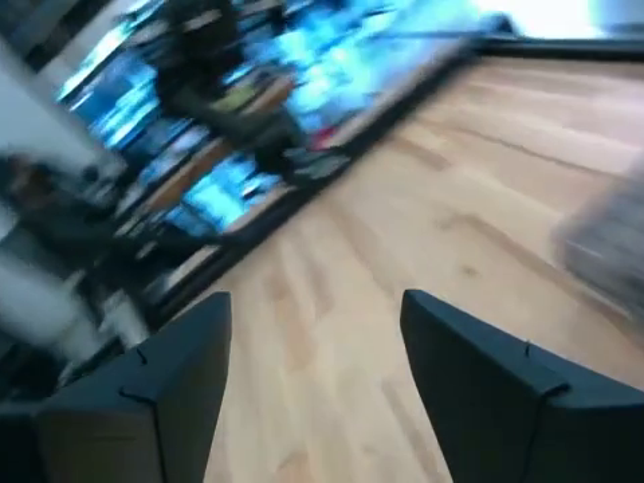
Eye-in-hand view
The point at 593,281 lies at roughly 299mm from the camera.
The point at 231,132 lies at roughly 666mm from the camera.
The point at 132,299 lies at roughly 746mm from the camera.
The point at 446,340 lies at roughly 85mm from the camera.
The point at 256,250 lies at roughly 734mm from the camera.
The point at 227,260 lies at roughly 757mm from the camera.
